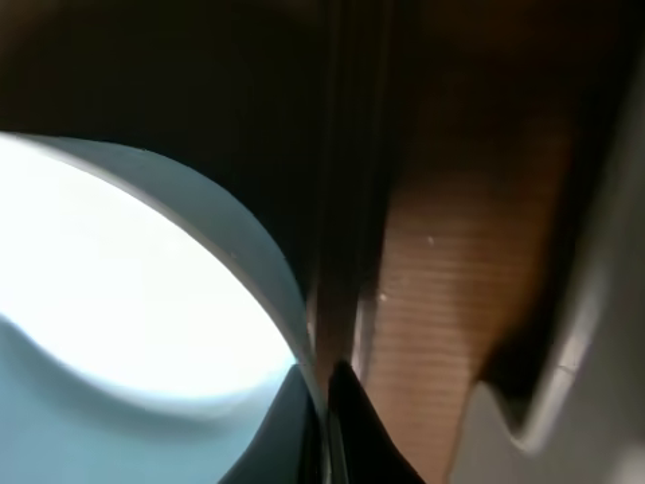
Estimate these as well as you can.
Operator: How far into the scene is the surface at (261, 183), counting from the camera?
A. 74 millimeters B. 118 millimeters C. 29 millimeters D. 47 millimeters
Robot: B
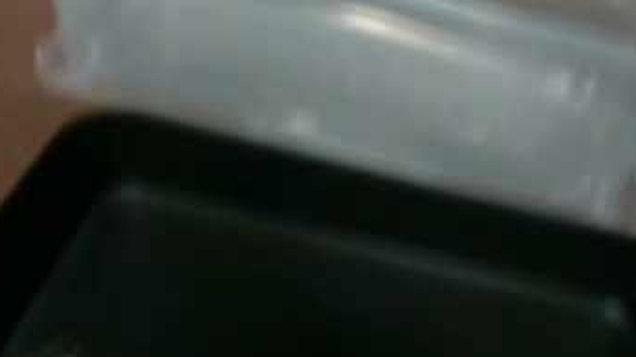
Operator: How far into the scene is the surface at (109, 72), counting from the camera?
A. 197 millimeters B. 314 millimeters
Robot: B
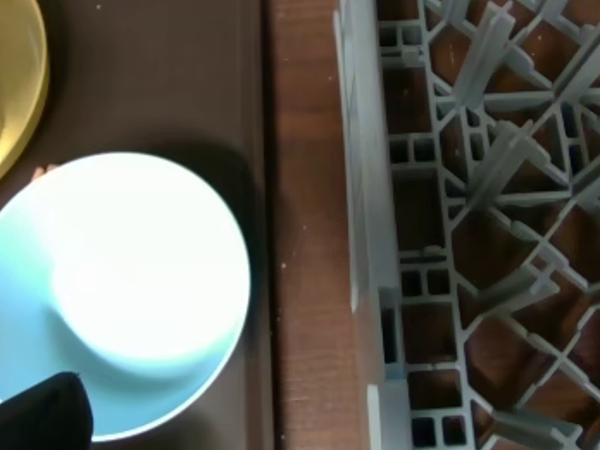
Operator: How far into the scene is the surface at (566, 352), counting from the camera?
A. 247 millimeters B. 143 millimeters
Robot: A
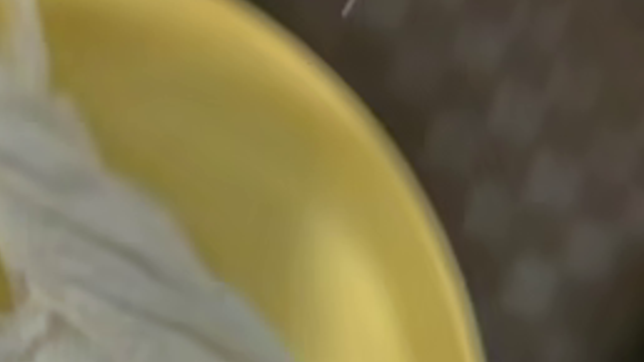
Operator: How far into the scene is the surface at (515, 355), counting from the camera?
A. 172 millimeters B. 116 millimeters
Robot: A
